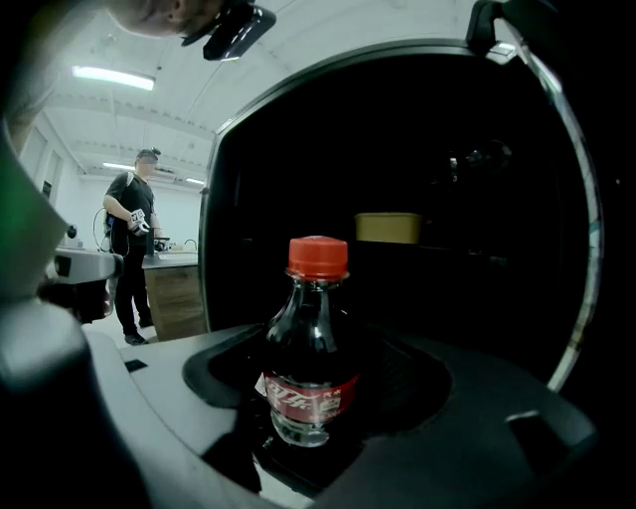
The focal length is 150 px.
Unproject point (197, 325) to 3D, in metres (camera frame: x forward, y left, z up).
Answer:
(0.624, 0.647, -0.398)

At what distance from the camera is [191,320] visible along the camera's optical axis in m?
0.598

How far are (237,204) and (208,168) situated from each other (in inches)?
2.96

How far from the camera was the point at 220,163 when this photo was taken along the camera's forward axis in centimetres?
18.1

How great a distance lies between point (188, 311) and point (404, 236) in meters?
0.933

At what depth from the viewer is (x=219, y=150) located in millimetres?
174

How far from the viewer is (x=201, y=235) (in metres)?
0.185

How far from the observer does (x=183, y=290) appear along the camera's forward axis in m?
0.572

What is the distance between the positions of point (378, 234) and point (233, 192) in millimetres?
229

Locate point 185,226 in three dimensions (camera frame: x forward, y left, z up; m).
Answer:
(3.909, 4.334, 0.814)

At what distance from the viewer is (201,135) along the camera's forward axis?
1.895 m

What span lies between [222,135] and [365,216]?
257 millimetres

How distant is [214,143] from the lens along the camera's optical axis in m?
0.181

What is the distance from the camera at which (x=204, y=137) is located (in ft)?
6.412

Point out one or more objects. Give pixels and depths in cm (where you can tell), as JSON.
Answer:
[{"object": "soda bottle", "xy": [310, 348]}, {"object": "yellow box", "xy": [389, 228], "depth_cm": 20.2}, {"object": "person", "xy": [134, 249]}]
